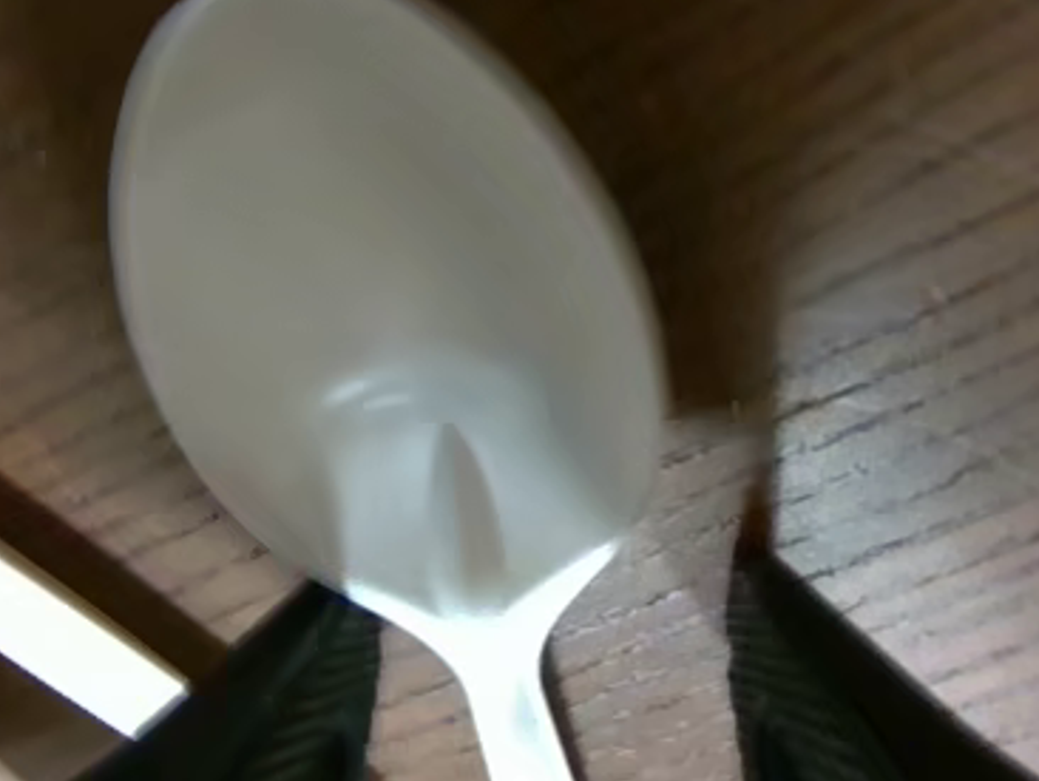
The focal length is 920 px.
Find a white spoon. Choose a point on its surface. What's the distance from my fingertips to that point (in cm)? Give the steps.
Where the fingertips would meet: at (534, 633), depth ≈ 9.5 cm
White spoon: at (390, 313), depth ≈ 7.0 cm
Ahead = object depth - fingertip depth = 7.0 - 9.5 = -2.5 cm
Right of the fingertips ≈ -1.1 cm
Down from the fingertips ≈ -3.3 cm
Distance = √(ahead² + right² + down²) = √((-2.5)² + (-1.1)² + (-3.3)²) = 4.3 cm
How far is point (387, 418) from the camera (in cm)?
7.5
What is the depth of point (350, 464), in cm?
7.7
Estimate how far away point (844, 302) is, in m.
0.077
